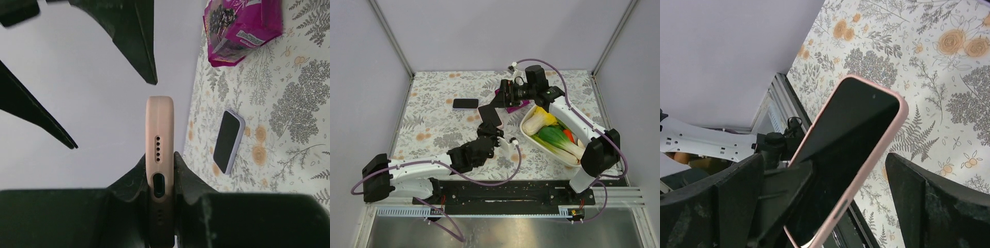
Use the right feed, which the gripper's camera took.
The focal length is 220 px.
depth to the pink phone case at x=898, y=119: 15.8 cm.
farther item, the spot at pixel x=977, y=37 vs the spot at pixel x=929, y=84: The spot at pixel x=929, y=84.
the spot at pixel x=918, y=124 distance to camera: 37.7 cm.
